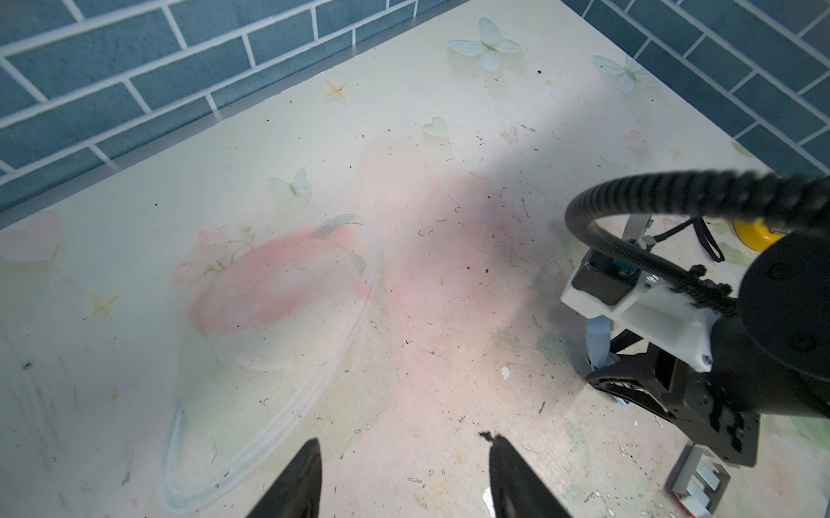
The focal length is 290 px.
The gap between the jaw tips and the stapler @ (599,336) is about 21.8 cm.
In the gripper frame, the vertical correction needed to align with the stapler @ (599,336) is 5.7 cm down.
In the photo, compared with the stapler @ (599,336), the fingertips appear lower.
